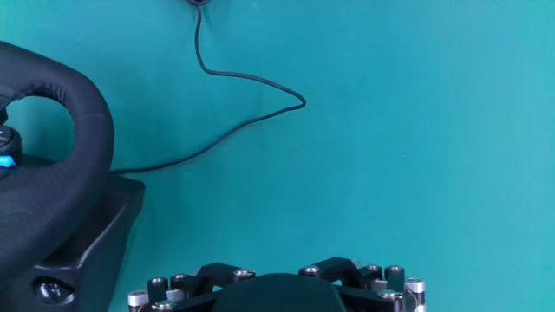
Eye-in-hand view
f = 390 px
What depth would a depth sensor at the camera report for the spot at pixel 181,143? Approximately 439 mm
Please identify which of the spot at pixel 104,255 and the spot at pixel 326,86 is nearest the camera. The spot at pixel 104,255
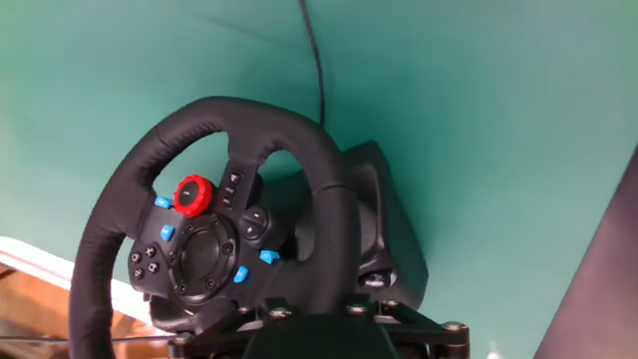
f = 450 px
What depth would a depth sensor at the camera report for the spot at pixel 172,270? Approximately 334 mm
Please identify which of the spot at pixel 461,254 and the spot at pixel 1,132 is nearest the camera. The spot at pixel 461,254
